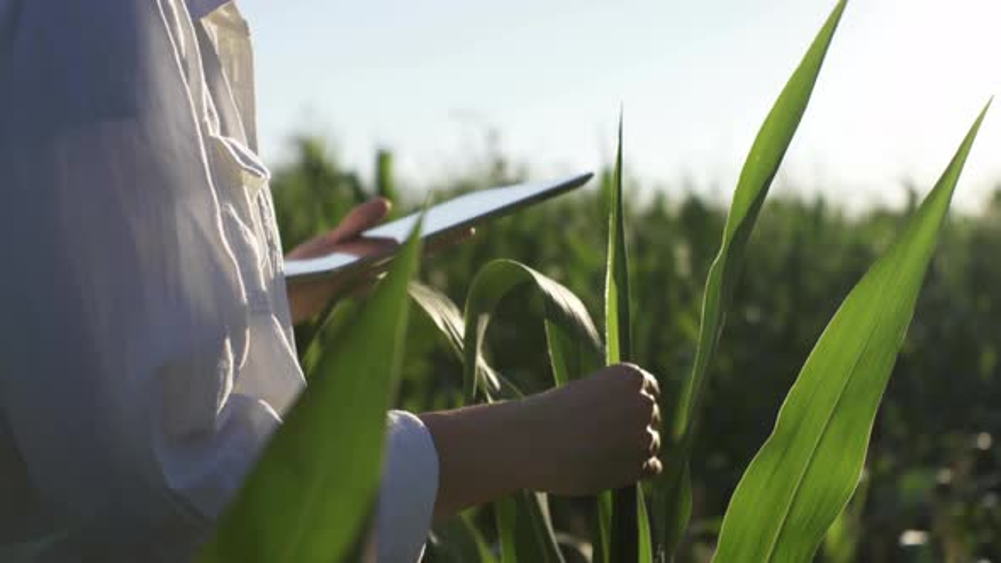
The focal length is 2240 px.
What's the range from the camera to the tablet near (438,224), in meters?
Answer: approx. 1.53 m
